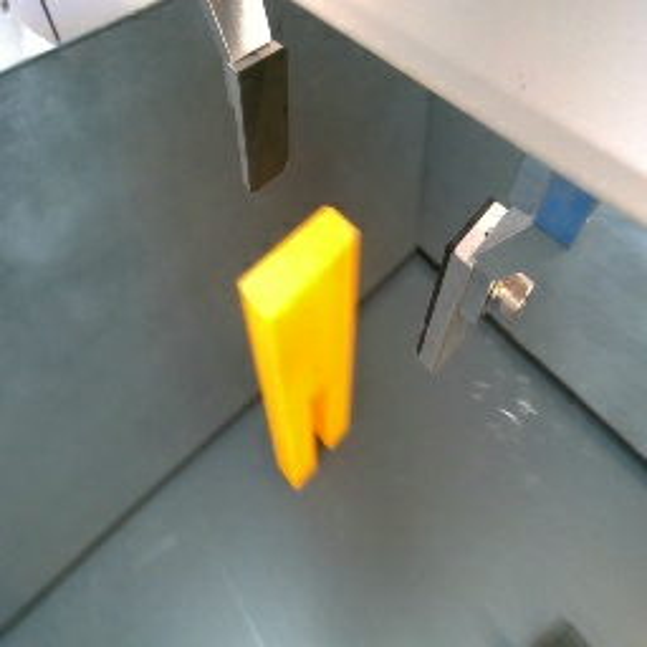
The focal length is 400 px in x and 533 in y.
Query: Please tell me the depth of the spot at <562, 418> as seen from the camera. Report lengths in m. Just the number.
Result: 0.294
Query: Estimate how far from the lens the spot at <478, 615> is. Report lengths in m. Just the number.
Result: 0.238
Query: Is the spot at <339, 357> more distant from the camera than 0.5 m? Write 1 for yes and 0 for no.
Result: 0
